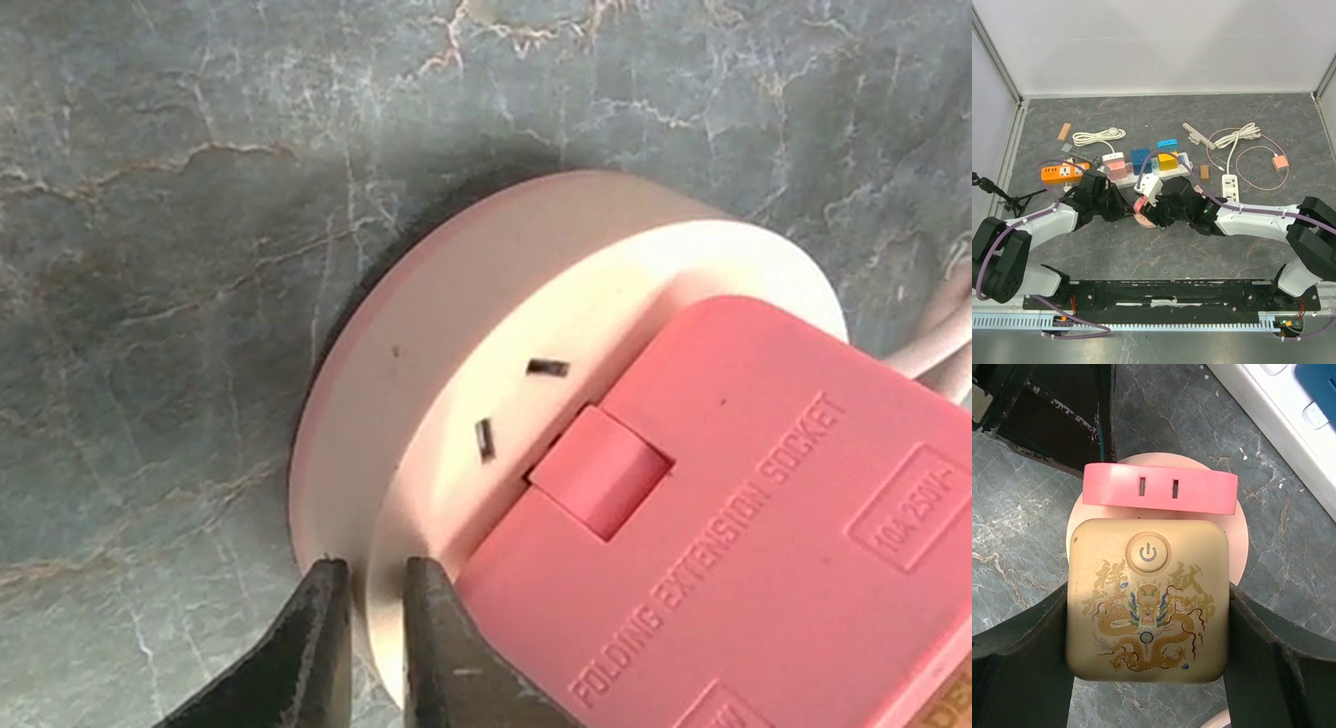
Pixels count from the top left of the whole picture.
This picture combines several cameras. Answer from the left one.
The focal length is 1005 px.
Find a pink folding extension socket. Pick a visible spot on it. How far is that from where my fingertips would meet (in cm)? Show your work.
Where the fingertips would meet: at (370, 581), depth ≈ 14.9 cm
Pink folding extension socket: at (753, 524), depth ≈ 13.4 cm
Ahead = object depth - fingertip depth = 13.4 - 14.9 = -1.5 cm
Right of the fingertips ≈ 5.1 cm
Down from the fingertips ≈ -1.0 cm
Straight-line distance = √(ahead² + right² + down²) = √((-1.5)² + 5.1² + (-1.0)²) = 5.4 cm
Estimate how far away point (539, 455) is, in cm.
15.2
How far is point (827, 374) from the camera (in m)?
0.138
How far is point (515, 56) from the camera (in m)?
0.159
